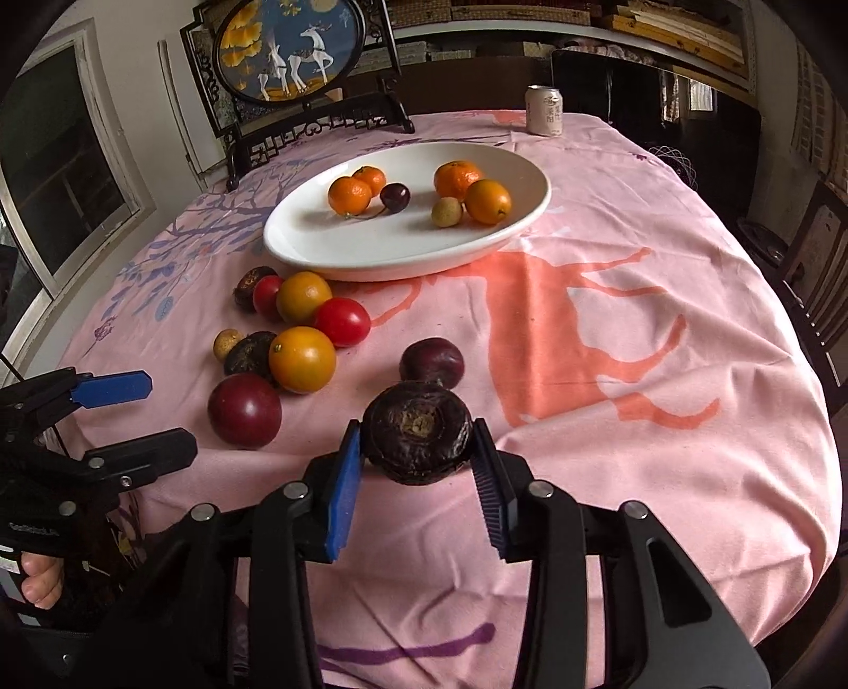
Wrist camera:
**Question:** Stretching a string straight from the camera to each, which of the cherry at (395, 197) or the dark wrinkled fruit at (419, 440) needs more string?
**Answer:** the cherry

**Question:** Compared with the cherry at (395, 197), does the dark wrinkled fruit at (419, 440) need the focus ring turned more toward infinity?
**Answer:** no

